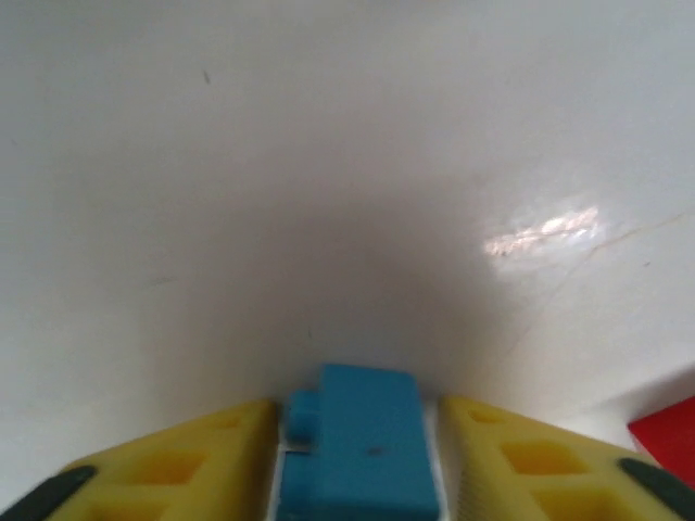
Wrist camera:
- Where along the depth axis is the spot at pixel (215, 328), counting from the camera? Measure in inches. Format: JSON
- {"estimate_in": 3.3}
- Where along the depth axis is the spot at pixel (342, 73), counting from the camera? Measure in inches. Format: JSON
- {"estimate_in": 2.6}
- Where along the depth axis is the spot at pixel (253, 364), counting from the camera? Measure in inches. Format: JSON
- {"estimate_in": 3.4}
- Where along the depth axis is the spot at pixel (623, 116), counting from the camera? Measure in inches. Format: JSON
- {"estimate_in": 2.8}
- Where along the depth axis is the spot at pixel (49, 316), counting from the camera? Measure in inches. Format: JSON
- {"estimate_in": 3.2}
